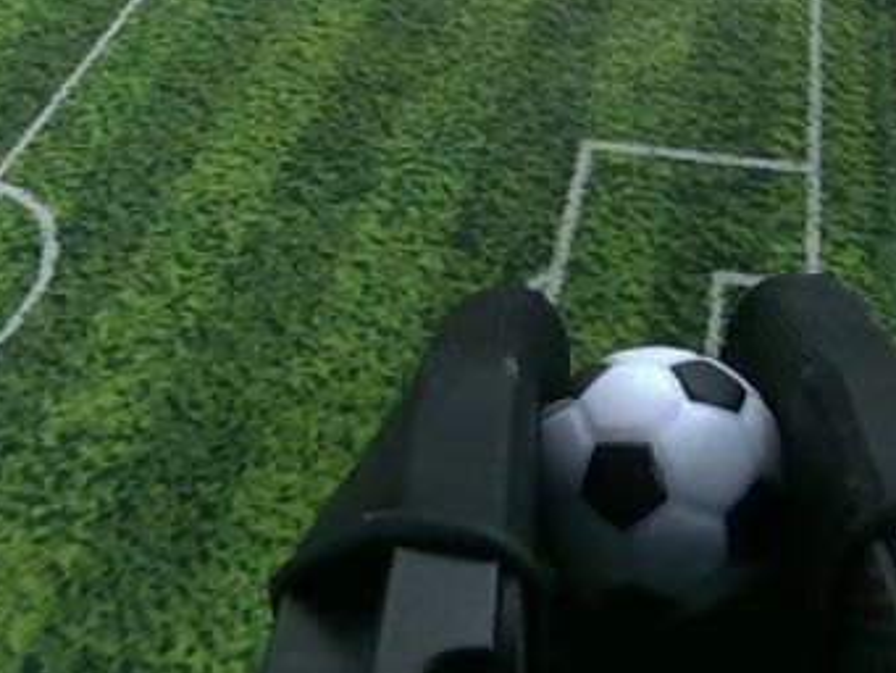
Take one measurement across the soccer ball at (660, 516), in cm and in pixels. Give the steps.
Actual span ~ 2.0 cm
Edges: (660, 348), (660, 616)
Span in the image = 616 - 348 = 268 px
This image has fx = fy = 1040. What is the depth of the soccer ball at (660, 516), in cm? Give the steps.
Distance from the camera = focal length * actual span / span in the image = 1040 * 2.0 / 268 = 7.8 cm
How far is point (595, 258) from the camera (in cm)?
12.7
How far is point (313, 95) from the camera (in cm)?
14.8
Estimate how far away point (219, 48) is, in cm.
15.7
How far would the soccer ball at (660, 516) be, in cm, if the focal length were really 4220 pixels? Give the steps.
Distance from the camera = focal length * actual span / span in the image = 4220 * 2.0 / 268 = 31.5 cm
